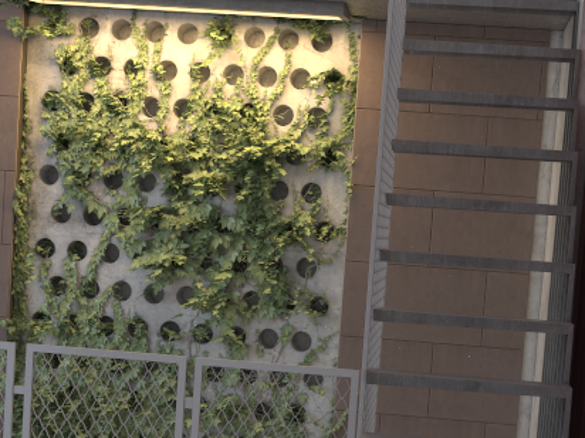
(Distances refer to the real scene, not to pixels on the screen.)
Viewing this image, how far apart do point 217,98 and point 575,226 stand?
2.78 m

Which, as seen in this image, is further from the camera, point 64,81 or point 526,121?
point 64,81

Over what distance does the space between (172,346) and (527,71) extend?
302 centimetres

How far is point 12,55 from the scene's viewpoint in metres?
8.63

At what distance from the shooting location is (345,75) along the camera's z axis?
333 inches

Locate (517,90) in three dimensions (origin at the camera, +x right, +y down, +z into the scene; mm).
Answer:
(1462, -831, 8148)

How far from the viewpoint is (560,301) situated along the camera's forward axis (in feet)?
21.6

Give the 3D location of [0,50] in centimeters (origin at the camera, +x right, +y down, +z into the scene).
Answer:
(-197, -113, 865)

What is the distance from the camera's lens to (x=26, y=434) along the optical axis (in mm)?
6431

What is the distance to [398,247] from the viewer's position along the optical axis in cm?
823

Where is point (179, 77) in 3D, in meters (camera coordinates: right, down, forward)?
(-0.76, -0.95, 8.63)

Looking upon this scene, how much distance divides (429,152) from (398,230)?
1.62 m

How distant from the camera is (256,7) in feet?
25.7

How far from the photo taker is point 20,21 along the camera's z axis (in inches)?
336

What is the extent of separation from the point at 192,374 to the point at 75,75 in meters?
2.19

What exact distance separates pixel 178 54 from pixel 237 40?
0.42 meters

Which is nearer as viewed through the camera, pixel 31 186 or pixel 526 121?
pixel 526 121

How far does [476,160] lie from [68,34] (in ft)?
9.47

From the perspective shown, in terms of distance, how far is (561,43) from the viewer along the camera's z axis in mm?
8137

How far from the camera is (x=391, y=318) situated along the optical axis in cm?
612
